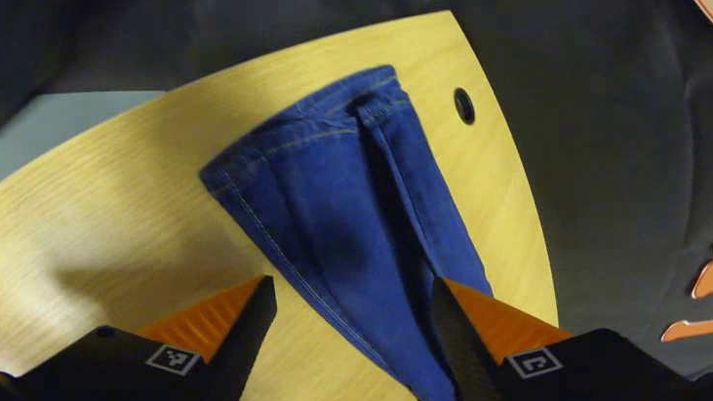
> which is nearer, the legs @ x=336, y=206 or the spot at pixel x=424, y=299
legs @ x=336, y=206
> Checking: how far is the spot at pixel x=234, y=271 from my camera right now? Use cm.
15.9
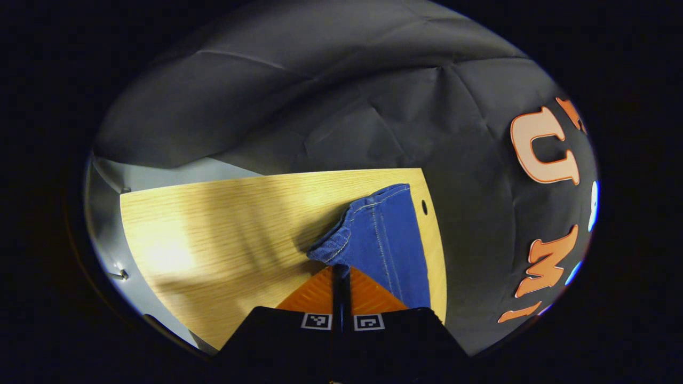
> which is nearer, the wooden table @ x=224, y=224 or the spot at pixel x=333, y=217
wooden table @ x=224, y=224
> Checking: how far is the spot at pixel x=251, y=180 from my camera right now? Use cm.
14.7
